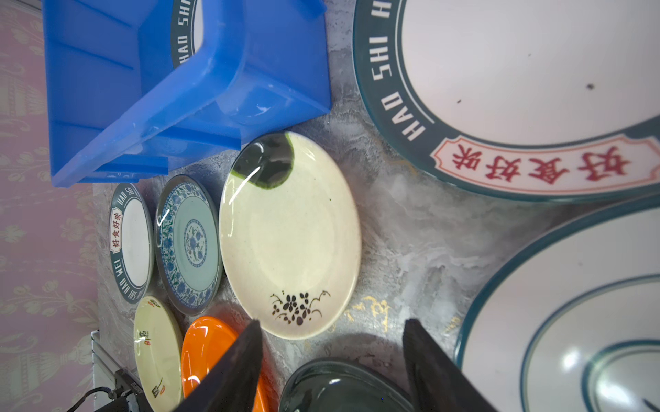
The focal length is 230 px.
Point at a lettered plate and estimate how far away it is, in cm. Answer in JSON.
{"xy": [509, 92], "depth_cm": 11.1}
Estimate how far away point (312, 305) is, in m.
0.181
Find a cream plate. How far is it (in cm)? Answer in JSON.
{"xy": [289, 224], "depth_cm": 20.1}
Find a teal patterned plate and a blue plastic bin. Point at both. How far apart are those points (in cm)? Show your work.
Teal patterned plate: at (189, 258), depth ≈ 29.0 cm
Blue plastic bin: at (150, 106), depth ≈ 11.5 cm
Offset in the image plane ≈ 14.2 cm
Depth offset = 29.0 − 11.5 = 17.5 cm
Distance = √(offset in the image plane² + depth offset²) = √(14.2² + 17.5²) = 22.5 cm
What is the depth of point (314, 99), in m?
0.150
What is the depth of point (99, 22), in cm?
32.0
